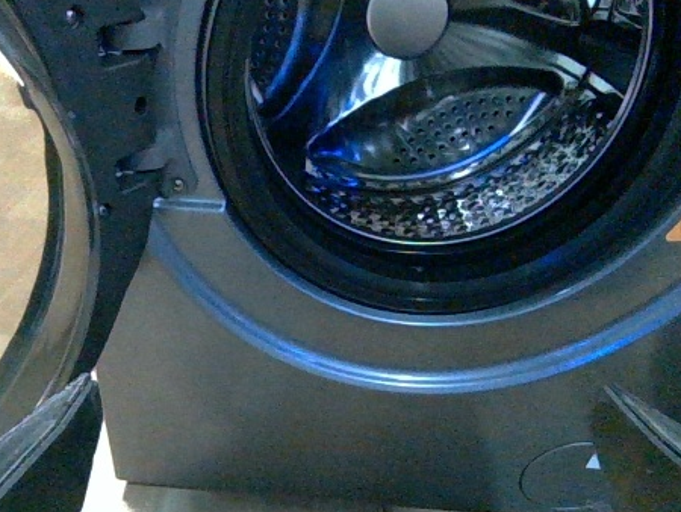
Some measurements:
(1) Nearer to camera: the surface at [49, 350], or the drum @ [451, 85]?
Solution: Of the two, the surface at [49, 350] and the drum @ [451, 85], the one nearest the camera is the surface at [49, 350].
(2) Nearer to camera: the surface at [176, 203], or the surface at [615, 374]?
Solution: Of the two, the surface at [176, 203] and the surface at [615, 374], the one nearest the camera is the surface at [176, 203].
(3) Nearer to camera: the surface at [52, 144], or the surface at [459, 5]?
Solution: Of the two, the surface at [52, 144] and the surface at [459, 5], the one nearest the camera is the surface at [52, 144].
